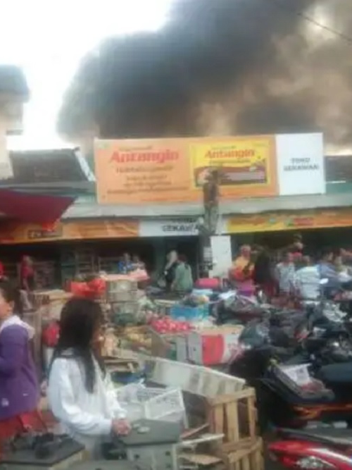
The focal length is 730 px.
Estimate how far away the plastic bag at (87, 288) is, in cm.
556.6
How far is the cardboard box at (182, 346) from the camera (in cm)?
773.4
